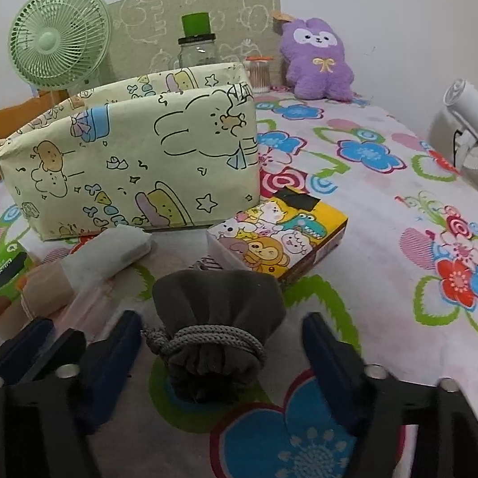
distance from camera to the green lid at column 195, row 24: 380 millimetres.
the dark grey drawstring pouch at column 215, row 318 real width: 50 millimetres.
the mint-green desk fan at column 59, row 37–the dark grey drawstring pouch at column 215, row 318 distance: 506 millimetres.
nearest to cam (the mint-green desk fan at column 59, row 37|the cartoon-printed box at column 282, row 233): The cartoon-printed box.
